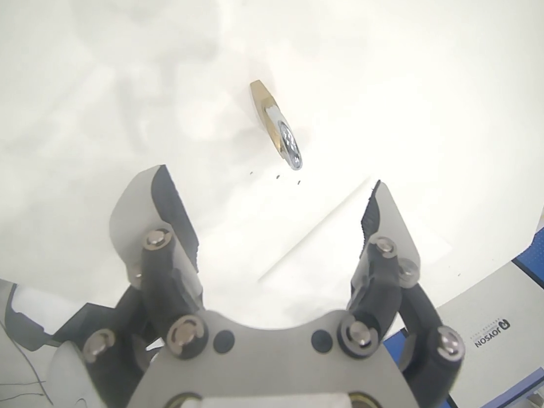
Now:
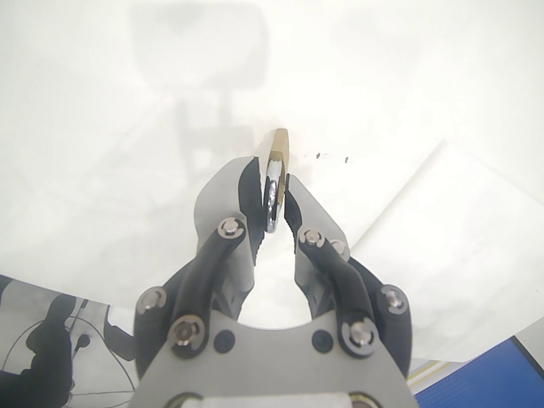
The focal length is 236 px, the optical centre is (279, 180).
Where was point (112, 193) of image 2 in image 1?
[84, 187]
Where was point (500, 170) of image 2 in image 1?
[406, 203]
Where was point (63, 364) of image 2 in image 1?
out of view
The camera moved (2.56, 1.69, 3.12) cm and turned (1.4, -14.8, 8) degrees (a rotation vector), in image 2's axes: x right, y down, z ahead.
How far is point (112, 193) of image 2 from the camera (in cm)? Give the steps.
Same point in image 1: (84, 187)
Lens distortion: too large to triangulate
Depth ≈ 16.0 cm
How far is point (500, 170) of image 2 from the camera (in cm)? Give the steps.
Same point in image 1: (406, 203)
Lens distortion: too large to triangulate
Depth ≈ 20.4 cm
